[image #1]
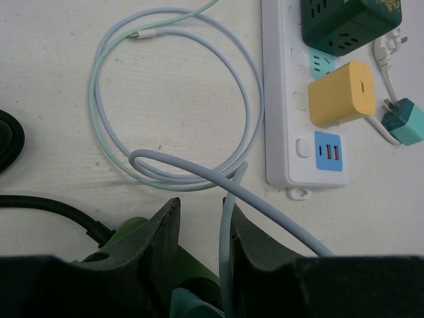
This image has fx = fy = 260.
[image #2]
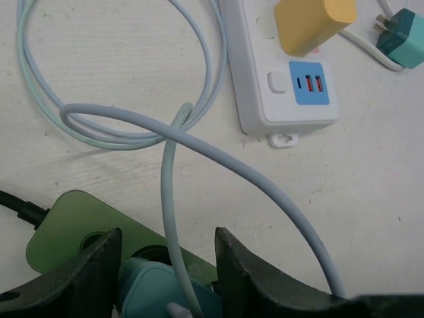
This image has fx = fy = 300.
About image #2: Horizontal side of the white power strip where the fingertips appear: left
